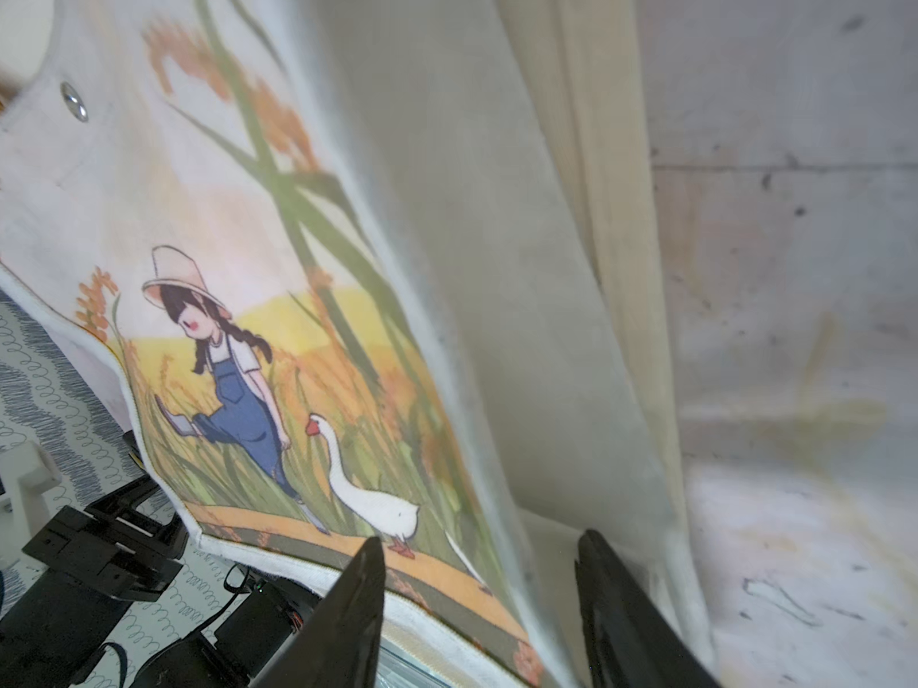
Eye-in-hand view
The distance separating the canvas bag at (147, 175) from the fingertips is 5in.
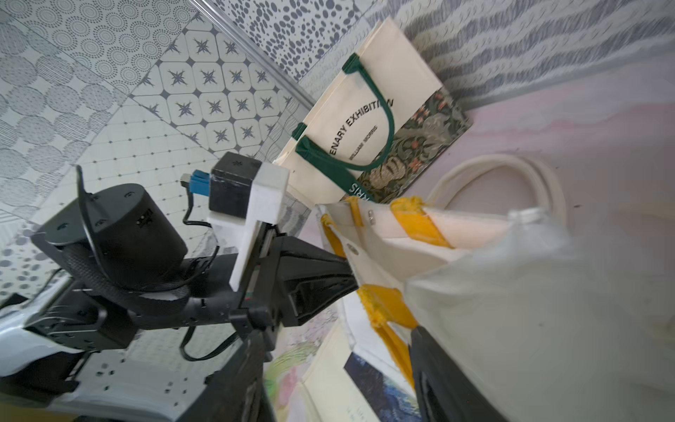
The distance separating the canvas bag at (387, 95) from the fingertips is 17in.
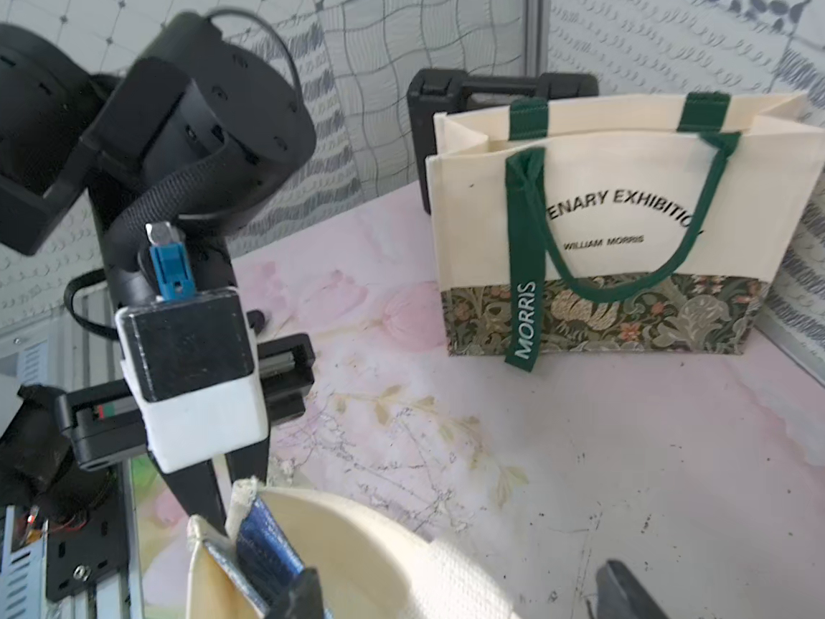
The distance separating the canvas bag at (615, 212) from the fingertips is 17in.
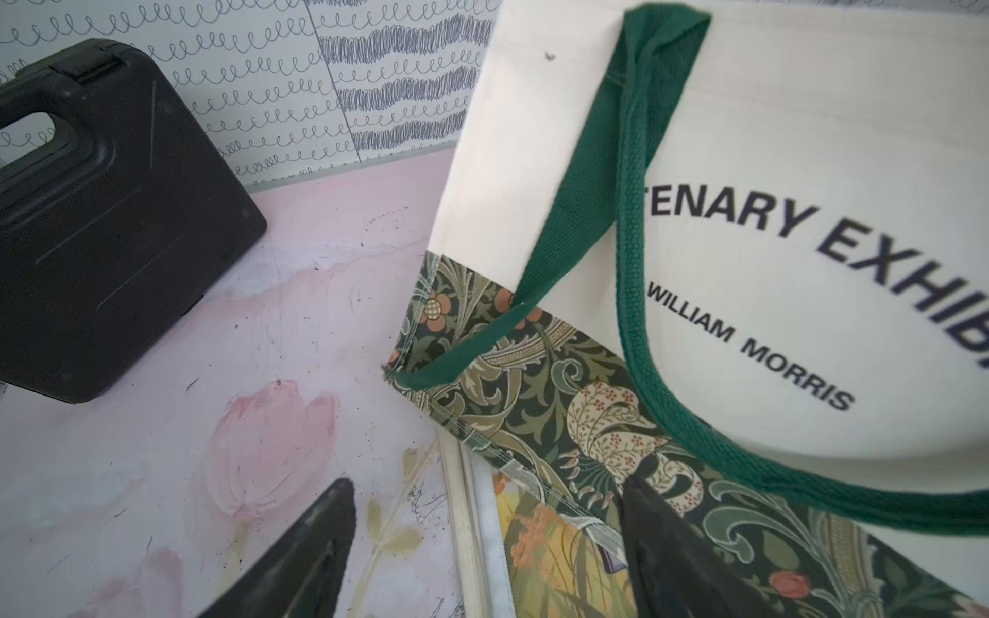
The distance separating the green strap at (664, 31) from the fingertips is 7in.
